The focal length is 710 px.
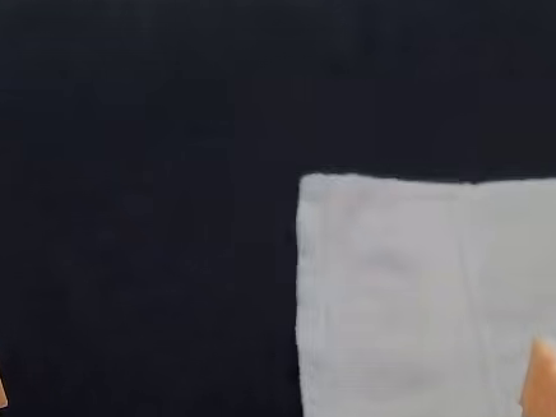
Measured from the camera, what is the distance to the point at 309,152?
0.39m

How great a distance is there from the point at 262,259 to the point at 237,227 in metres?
0.02

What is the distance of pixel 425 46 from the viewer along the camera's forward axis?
0.45 m

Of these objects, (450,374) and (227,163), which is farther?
(227,163)

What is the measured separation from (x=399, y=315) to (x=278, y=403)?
0.07 metres

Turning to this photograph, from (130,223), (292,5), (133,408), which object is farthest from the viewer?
(292,5)

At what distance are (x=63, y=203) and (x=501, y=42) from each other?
31.2 centimetres

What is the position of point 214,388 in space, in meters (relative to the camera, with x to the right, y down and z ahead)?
(-0.027, 0.077, 0.295)

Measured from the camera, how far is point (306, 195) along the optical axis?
365mm

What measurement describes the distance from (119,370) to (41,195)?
0.12m

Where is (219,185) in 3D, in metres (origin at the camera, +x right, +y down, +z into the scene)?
(-0.030, -0.012, 0.368)

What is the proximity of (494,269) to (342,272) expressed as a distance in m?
0.08

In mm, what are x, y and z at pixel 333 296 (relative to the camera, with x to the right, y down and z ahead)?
(26, 41, 326)

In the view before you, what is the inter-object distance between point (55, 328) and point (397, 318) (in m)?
0.16

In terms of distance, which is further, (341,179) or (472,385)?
(341,179)

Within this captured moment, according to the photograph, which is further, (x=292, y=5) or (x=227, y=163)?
(x=292, y=5)

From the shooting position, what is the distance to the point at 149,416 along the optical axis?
285mm

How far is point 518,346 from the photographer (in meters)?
0.31

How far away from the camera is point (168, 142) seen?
38.7 cm

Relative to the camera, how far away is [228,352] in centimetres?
30.6

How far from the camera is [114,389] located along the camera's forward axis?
29.2 cm

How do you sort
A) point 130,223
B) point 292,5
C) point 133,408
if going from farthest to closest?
point 292,5
point 130,223
point 133,408

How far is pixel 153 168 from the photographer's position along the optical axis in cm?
37.4
